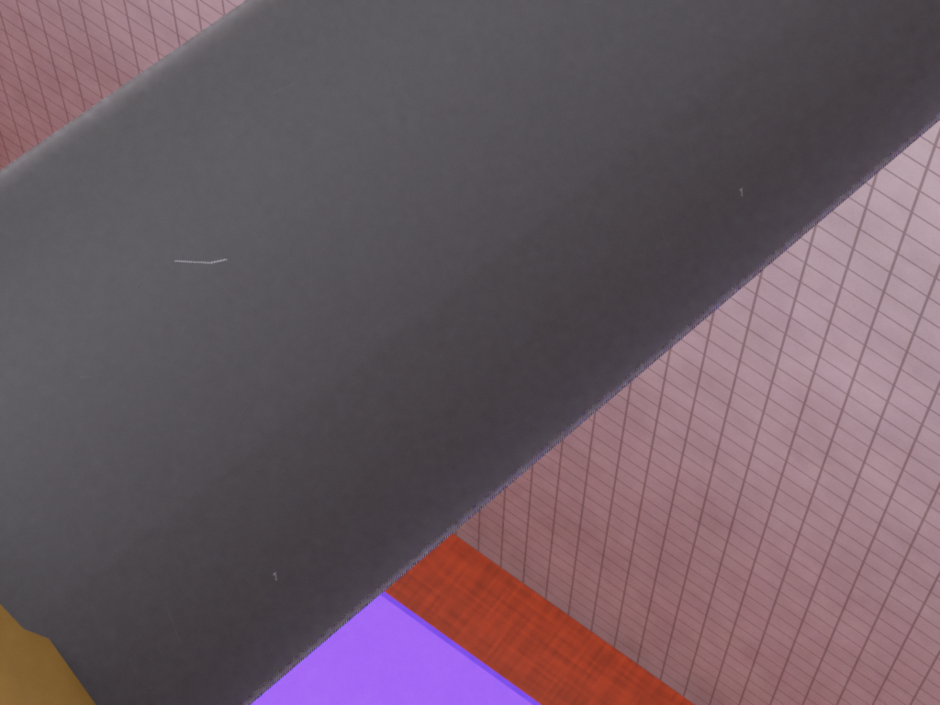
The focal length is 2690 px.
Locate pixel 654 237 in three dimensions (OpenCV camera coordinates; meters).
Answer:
(0.027, -0.017, 0.390)

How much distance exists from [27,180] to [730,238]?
106mm

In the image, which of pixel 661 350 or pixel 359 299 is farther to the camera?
pixel 661 350

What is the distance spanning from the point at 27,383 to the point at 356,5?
0.08 meters

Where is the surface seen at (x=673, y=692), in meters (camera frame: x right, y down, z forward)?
(0.131, 0.219, 1.733)

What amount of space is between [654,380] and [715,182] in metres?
0.96

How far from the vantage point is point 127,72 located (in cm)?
149.2

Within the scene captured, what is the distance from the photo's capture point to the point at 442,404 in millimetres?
371

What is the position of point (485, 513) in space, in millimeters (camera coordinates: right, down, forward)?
(10, 102, 1699)

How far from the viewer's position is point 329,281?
361mm

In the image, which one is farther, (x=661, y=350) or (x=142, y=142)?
(x=661, y=350)

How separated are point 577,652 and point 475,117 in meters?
1.39

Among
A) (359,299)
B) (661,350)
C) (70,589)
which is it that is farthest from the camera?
(661,350)

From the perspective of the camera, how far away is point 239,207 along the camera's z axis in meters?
0.36

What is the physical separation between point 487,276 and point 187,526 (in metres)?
0.06

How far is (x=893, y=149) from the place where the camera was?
1.411 feet

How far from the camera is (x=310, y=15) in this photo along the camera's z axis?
0.39 m

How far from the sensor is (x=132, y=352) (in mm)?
348

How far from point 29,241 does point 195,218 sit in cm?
2.2

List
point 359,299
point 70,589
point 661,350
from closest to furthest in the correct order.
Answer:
1. point 70,589
2. point 359,299
3. point 661,350

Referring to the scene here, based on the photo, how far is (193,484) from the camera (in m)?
0.35

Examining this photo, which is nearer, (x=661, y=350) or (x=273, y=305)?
(x=273, y=305)

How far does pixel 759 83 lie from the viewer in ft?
1.30
